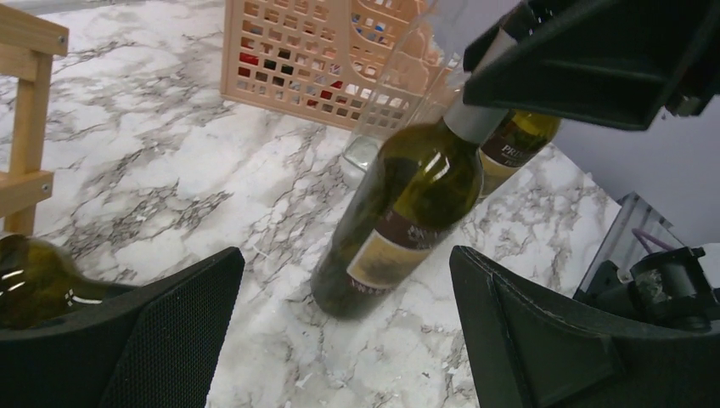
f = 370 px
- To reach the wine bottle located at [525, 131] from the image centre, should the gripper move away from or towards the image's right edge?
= towards
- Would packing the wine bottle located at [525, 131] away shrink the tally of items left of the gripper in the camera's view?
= no
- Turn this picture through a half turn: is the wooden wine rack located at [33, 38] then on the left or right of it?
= right
